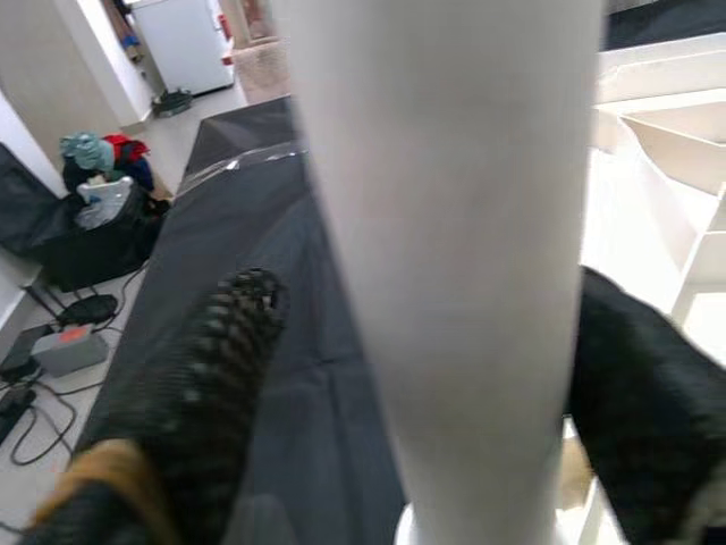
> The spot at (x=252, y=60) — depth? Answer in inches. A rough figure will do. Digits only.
39
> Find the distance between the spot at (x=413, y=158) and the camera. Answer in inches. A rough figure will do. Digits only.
2
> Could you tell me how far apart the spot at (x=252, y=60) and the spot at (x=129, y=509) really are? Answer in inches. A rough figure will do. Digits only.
42
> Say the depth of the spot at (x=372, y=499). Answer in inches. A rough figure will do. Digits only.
7
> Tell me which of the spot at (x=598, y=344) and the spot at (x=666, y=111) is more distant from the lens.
spot at (x=666, y=111)
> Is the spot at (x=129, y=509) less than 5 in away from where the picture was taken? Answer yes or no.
yes
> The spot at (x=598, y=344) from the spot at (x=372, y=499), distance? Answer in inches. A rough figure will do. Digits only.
6
